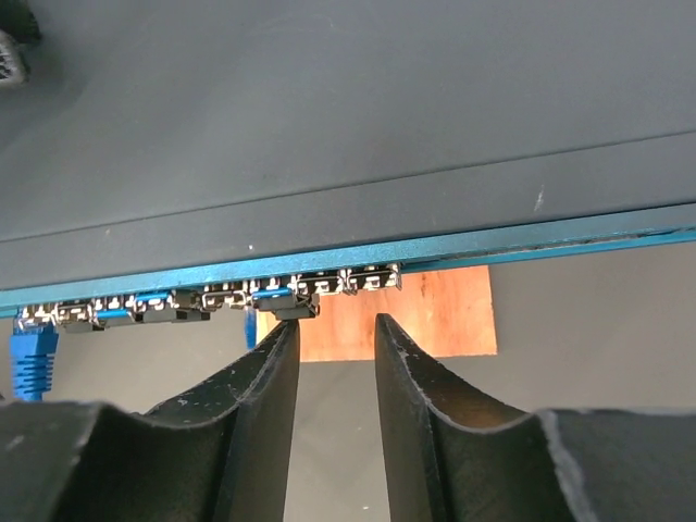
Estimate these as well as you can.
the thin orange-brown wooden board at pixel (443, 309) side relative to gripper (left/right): right
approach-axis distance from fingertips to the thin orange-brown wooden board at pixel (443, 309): 0.137 m
